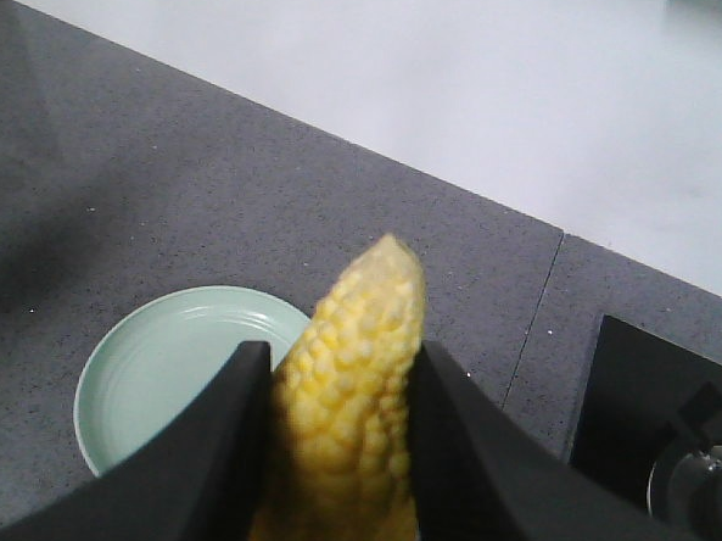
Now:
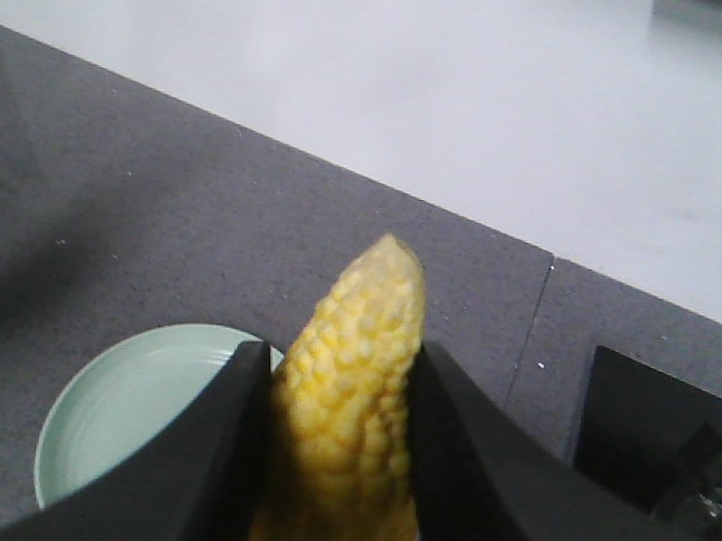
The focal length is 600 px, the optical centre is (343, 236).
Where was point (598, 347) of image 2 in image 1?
[605, 317]
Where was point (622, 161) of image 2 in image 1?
[632, 138]
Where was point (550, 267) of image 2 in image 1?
[561, 242]
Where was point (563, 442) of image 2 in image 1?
[570, 402]
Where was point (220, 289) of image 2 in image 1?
[244, 256]
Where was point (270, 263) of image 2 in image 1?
[291, 234]
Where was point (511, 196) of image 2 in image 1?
[523, 174]
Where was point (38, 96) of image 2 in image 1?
[65, 74]
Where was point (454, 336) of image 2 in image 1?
[467, 304]
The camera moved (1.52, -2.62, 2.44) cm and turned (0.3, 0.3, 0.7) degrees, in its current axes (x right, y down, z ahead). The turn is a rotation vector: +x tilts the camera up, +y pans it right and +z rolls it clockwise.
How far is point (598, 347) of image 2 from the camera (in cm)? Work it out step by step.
Match in image 1: (605, 317)
Lens distortion: small
Without the rotation = (605, 317) rotated by (-0.3, -0.3, -0.7) degrees = (602, 317)
Parallax in y = 317 - 347 = -30 px
Pixels from centre = 317 - 236 = 81 px
Depth = (focal length * move down - pixels from centre * move ahead) / parallax = (600 * (-2.62) - 81 * 2.44) / (-30) = (-1572 - 197.64) / (-30) = -1769.64 / (-30) = 59.0 cm
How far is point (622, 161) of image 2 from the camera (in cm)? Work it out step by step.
Match in image 1: (632, 138)
Lens distortion: small
Without the rotation = (632, 138) rotated by (-0.3, -0.3, -0.7) degrees = (627, 138)
Parallax in y = 138 - 161 = -23 px
Pixels from centre = 138 - 236 = -98 px
Depth = (focal length * move down - pixels from centre * move ahead) / parallax = (600 * (-2.62) - (-98) * 2.44) / (-23) = (-1572 - (-239.12)) / (-23) = -1332.88 / (-23) = 58.0 cm
